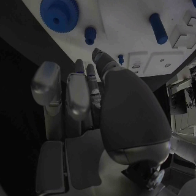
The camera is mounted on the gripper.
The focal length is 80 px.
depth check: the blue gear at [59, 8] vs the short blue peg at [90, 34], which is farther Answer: As for the blue gear at [59, 8] and the short blue peg at [90, 34], the farther away is the short blue peg.
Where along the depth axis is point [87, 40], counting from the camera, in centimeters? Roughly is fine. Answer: Along the camera's viewing axis, point [87, 40] is 13 cm out.
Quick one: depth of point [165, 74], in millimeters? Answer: The camera sees point [165, 74] at a depth of 298 mm.
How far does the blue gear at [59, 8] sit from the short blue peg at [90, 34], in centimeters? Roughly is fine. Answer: A string stretched from the short blue peg at [90, 34] to the blue gear at [59, 8] would measure 6 cm.
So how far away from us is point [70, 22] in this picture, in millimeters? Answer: The z-distance from the camera to point [70, 22] is 101 mm.
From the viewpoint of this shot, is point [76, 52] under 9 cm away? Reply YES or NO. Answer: NO.
